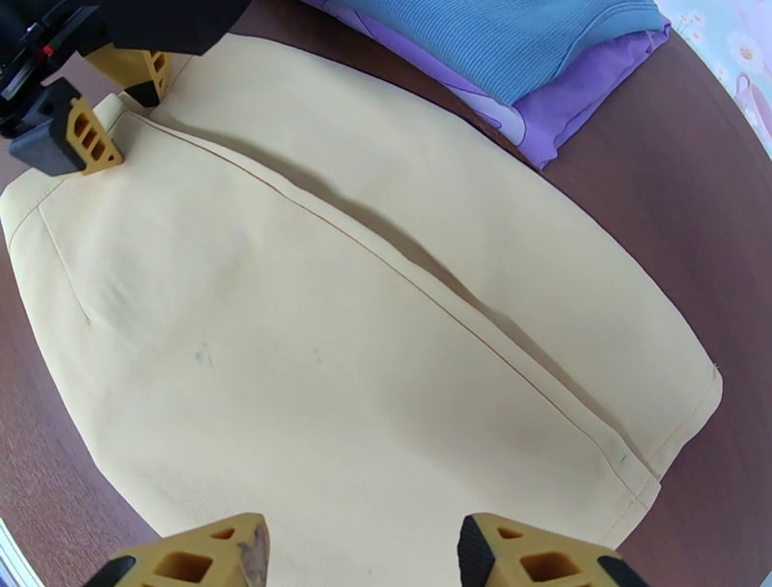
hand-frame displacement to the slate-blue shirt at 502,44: Right 51 mm, up 126 mm, forward 111 mm.
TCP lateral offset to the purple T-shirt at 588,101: Right 109 mm.
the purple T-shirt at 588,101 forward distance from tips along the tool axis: 139 mm.
